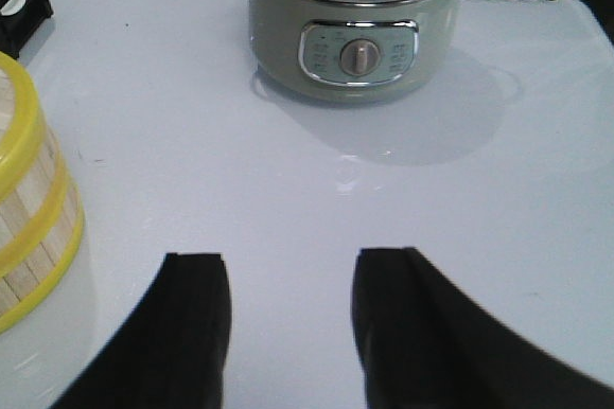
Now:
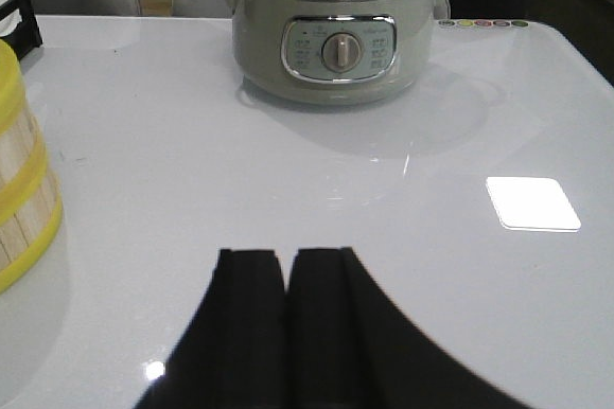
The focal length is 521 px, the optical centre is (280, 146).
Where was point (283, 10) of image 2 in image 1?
[301, 12]
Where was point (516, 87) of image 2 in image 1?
[538, 80]
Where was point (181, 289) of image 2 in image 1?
hidden
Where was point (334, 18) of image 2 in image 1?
[354, 24]
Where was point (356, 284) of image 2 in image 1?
on the gripper
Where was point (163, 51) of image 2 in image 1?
[176, 25]
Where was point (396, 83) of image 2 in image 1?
[413, 82]
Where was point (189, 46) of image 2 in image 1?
[202, 19]
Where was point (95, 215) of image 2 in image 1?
[116, 225]
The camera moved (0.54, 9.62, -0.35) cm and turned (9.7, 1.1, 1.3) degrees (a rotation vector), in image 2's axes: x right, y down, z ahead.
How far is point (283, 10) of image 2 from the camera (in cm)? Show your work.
Match in image 1: (301, 12)
Lens distortion: small
Without the rotation = (301, 12) rotated by (-9.7, -1.1, -1.3) degrees = (289, 103)
Parallax in y = 103 - 10 = 93 px
Pixels from centre = 103 - 146 = -43 px
Depth = (focal length * move down - pixels from centre * move ahead) / parallax = (521 * 9.62 - (-43) * (-0.35)) / 93 = (5012.02 - 15.05) / 93 = 4996.97 / 93 = 53.7 cm
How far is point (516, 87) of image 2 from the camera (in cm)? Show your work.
Match in image 1: (538, 80)
Lens distortion: small
Without the rotation = (538, 80) rotated by (-9.7, -1.1, -1.3) degrees = (523, 163)
Parallax in y = 163 - 87 = 76 px
Pixels from centre = 163 - 146 = 17 px
Depth = (focal length * move down - pixels from centre * move ahead) / parallax = (521 * 9.62 - 17 * (-0.35)) / 76 = (5012.02 - (-5.95)) / 76 = 5017.97 / 76 = 66.0 cm
